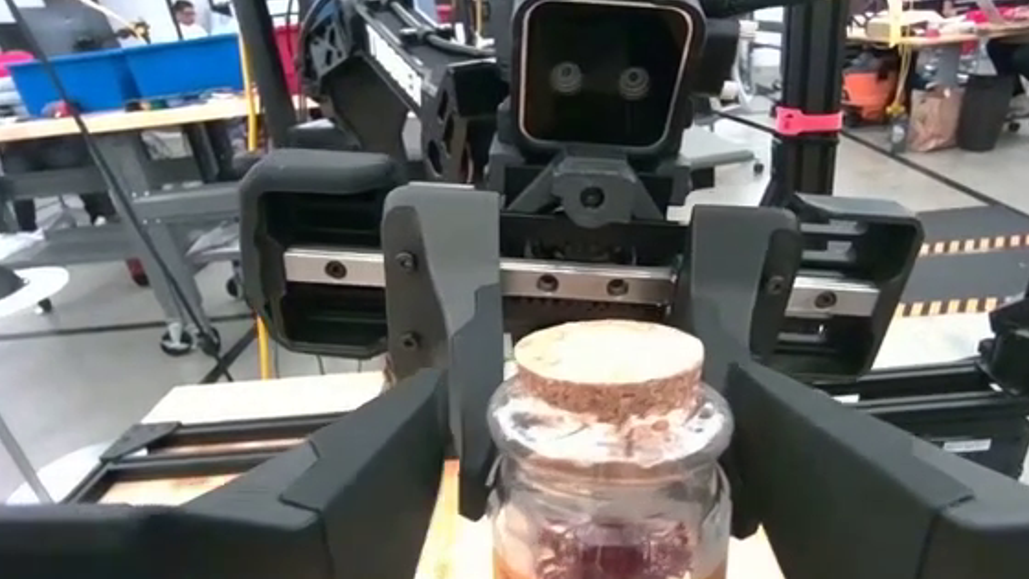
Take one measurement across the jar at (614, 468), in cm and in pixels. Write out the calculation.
Actual size: about 3.4 cm
Edge pixels: (498, 468), (719, 468)
Size in pixels = 719 - 498 = 221 px
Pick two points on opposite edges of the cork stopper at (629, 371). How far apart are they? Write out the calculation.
Actual size: about 2.7 cm
Edge pixels: (517, 371), (699, 371)
Size in pixels = 699 - 517 = 182 px
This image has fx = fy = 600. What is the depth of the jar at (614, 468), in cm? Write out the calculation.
Depth = focal length * actual size / size in pixels = 600 * 3.4 / 221 = 9.2 cm
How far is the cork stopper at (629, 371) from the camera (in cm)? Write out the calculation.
Depth = focal length * actual size / size in pixels = 600 * 2.7 / 182 = 8.9 cm
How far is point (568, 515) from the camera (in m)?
0.085
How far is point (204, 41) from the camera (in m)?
2.104
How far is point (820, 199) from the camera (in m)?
0.179
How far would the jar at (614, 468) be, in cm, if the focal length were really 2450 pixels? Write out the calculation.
Depth = focal length * actual size / size in pixels = 2450 * 3.4 / 221 = 37.7 cm
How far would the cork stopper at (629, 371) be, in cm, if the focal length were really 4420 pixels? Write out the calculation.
Depth = focal length * actual size / size in pixels = 4420 * 2.7 / 182 = 65.6 cm
